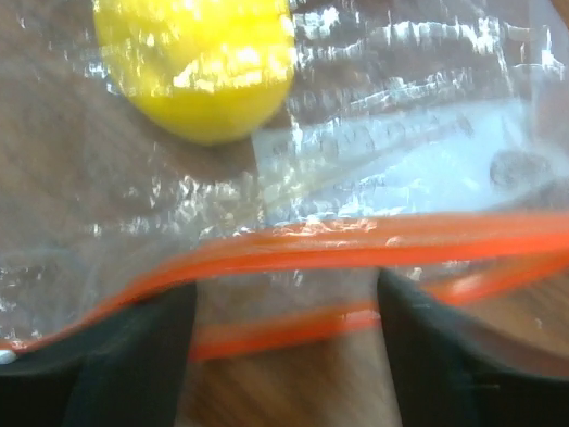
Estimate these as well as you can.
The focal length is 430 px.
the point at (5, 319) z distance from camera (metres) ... 0.171
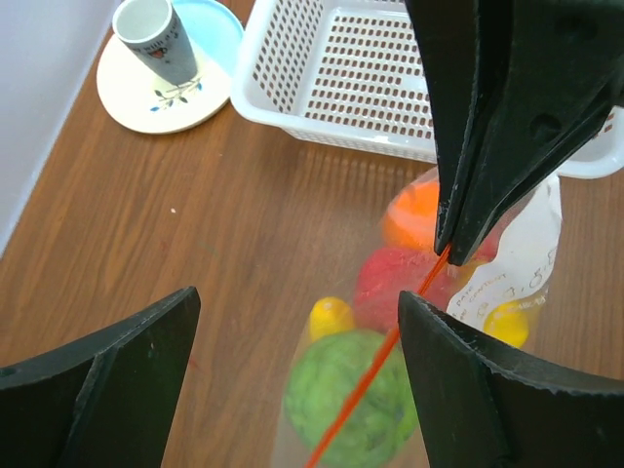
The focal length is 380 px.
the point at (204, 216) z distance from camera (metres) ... 0.446
